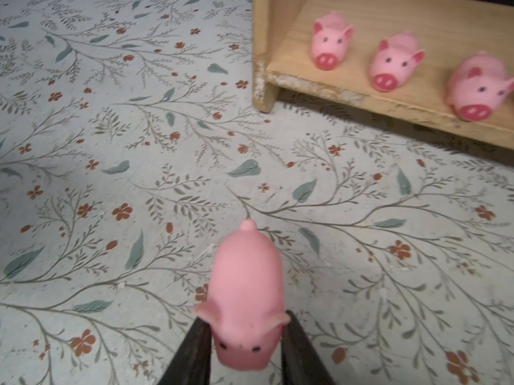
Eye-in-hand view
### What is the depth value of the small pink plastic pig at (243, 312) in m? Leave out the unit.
0.080

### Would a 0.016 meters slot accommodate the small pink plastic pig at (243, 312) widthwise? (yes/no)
no

